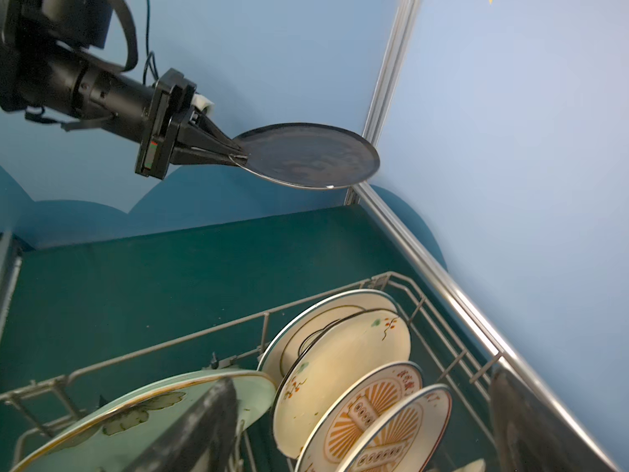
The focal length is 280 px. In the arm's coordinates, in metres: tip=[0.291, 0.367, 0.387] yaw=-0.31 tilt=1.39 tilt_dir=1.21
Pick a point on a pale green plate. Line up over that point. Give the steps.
Pale green plate: at (128, 428)
Where the gripper would land: below the picture
Offset right in the picture ≈ -0.139 m
Offset up in the picture ≈ 0.050 m
Picture right, in the arm's axes = (cos(yaw), sin(yaw)) = (cos(-0.31), sin(-0.31)) = (0.952, -0.305)
Picture up, in the arm's axes = (-sin(yaw), cos(yaw)) = (0.305, 0.952)
Move = offset right · picture right + offset up · picture up = -0.139 · (0.952, -0.305) + 0.050 · (0.305, 0.952) = (-0.117, 0.090) m
New position = tip + move = (0.291, 0.367) + (-0.117, 0.090) = (0.174, 0.457) m
Length of the move = √((-0.117)² + 0.090²) = 0.148 m
Lined up to begin with (within 0.02 m)? 0.148 ≥ 0.02, so no
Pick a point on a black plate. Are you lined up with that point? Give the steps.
Black plate: at (309, 155)
Where the gripper would land: below the picture
Offset right in the picture ≈ -0.042 m
Offset up in the picture ≈ 0.315 m
Picture right, in the arm's axes = (cos(yaw), sin(yaw)) = (cos(-0.31), sin(-0.31)) = (0.952, -0.305)
Picture up, in the arm's axes = (-sin(yaw), cos(yaw)) = (0.305, 0.952)
Move = offset right · picture right + offset up · picture up = -0.042 · (0.952, -0.305) + 0.315 · (0.305, 0.952) = (0.056, 0.313) m
New position = tip + move = (0.291, 0.367) + (0.056, 0.313) = (0.347, 0.680) m
Length of the move = √(0.056² + 0.313²) = 0.318 m
Lined up (within 0.02 m)? 0.318 ≥ 0.02, so no
